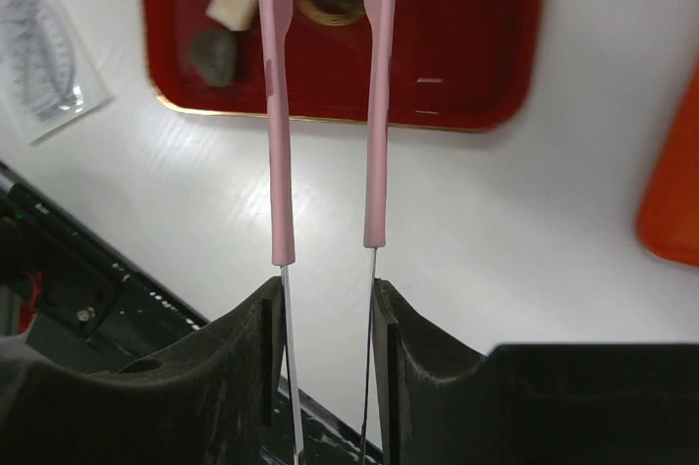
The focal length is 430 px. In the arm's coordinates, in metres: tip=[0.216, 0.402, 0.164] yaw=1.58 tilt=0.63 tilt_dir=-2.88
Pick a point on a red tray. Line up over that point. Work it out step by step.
Red tray: pixel (464, 39)
Spot straight below the gripper: (378, 203)
Offset right in the image ≈ 0.051 m
Offset up in the image ≈ 0.104 m
Image right, in the arm's axes = (cos(yaw), sin(yaw)) = (cos(1.58), sin(1.58)) = (-0.009, 1.000)
Image up, in the arm's axes = (-sin(yaw), cos(yaw)) = (-1.000, -0.009)
Move = offset right · image right + offset up · image up = 0.051 · (-0.009, 1.000) + 0.104 · (-1.000, -0.009) = (-0.104, 0.050) m
Goal = tip + move = (0.216, 0.402) + (-0.104, 0.050) = (0.112, 0.452) m
Length of the move = √((-0.104)² + 0.050²) = 0.115 m
Already lined up (within 0.02 m)? 0.115 ≥ 0.02, so no
